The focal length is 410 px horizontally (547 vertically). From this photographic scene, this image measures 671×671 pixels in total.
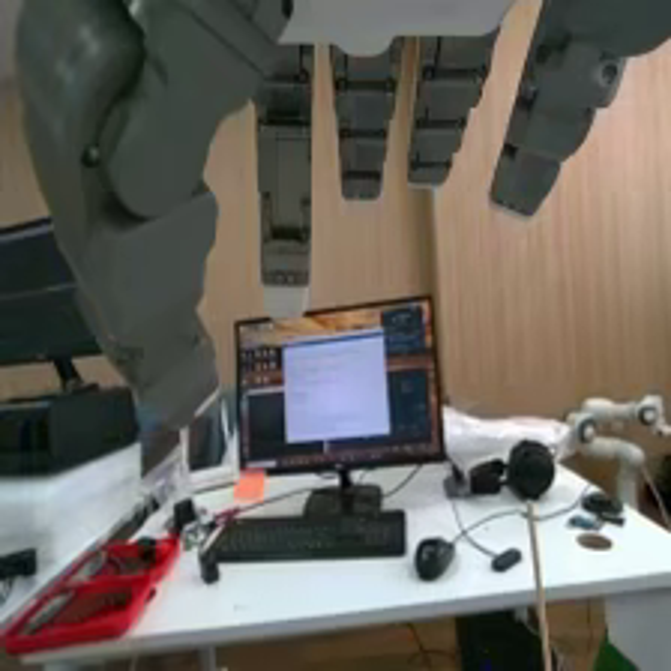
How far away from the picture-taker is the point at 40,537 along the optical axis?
915mm

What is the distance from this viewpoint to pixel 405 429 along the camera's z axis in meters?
1.023

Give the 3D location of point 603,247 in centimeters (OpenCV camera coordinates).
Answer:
(163.3, -40.6, 252.1)

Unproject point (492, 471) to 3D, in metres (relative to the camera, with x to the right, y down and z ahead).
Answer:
(0.386, 0.262, 1.032)

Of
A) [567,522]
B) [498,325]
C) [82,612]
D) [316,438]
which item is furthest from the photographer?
[498,325]

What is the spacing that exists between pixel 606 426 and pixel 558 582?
7.165 feet

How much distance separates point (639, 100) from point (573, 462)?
1759 mm

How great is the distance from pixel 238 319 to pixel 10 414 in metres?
1.703

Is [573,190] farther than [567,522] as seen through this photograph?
Yes

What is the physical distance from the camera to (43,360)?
1170mm

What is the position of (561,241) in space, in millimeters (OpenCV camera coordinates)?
(1363, -431, 2507)

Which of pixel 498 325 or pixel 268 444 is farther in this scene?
pixel 498 325

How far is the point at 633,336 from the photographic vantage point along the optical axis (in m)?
2.537

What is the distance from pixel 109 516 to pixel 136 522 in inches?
4.08

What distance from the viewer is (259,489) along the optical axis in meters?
1.039

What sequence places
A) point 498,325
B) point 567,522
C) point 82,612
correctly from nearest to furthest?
point 82,612 < point 567,522 < point 498,325

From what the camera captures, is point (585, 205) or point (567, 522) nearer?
point (567, 522)

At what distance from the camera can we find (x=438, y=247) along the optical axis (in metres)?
2.483

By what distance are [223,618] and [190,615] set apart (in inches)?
2.57

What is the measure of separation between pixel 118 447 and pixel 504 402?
208.5cm

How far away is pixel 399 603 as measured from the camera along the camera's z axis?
678 mm

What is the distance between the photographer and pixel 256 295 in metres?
2.713

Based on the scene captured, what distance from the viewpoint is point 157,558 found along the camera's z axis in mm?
864
